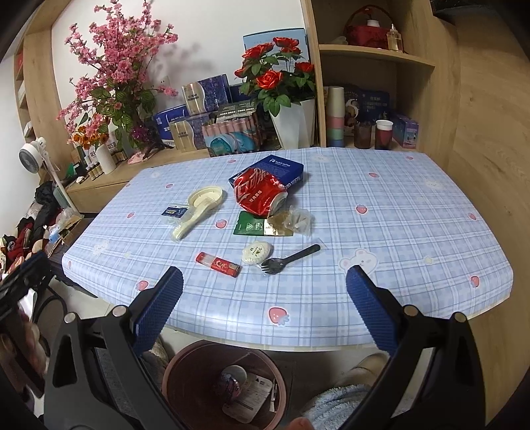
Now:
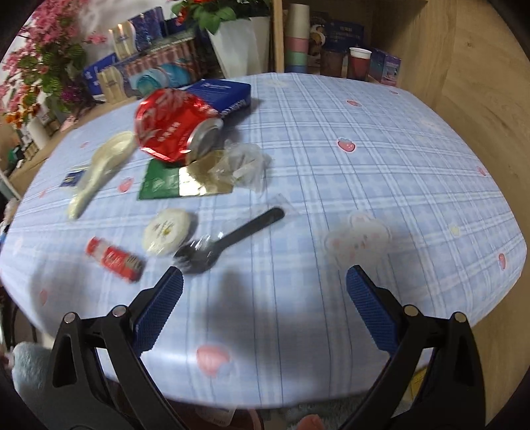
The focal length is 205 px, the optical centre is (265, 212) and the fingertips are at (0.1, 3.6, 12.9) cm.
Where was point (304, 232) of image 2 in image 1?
[330, 257]
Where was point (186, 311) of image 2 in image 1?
[266, 291]
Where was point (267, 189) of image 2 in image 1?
[312, 235]
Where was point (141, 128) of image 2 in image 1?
[239, 192]
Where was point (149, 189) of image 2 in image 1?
[242, 229]
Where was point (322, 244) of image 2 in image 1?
[338, 263]
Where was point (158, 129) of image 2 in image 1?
[249, 193]
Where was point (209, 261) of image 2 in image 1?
[280, 268]
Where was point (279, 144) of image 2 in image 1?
[320, 209]
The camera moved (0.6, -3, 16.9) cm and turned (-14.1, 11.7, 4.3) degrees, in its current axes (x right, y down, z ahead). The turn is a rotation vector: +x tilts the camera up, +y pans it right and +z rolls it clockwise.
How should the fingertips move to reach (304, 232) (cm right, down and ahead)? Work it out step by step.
In image 1: (330, 257)
Lens distortion: too large to triangulate
Depth by eye ~ 17.3 cm
Right of the camera ~ 3.4 cm
Down from the camera ~ 1.8 cm
Offset = (right, down, depth) - fingertips = (3.4, 1.8, 17.3) - (0.1, 3.6, 12.9) = (3.3, -1.8, 4.4) cm
Between the fingers? no
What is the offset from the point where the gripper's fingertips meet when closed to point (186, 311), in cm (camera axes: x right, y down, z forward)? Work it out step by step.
In image 1: (266, 291)
Lens distortion: too large to triangulate
Depth by eye ~ 13.6 cm
Right of the camera ~ -6.1 cm
Down from the camera ~ 7.7 cm
Offset = (right, down, depth) - fingertips = (-6.1, 7.7, 13.6) - (0.1, 3.6, 12.9) = (-6.2, 4.1, 0.7) cm
Between the fingers? no
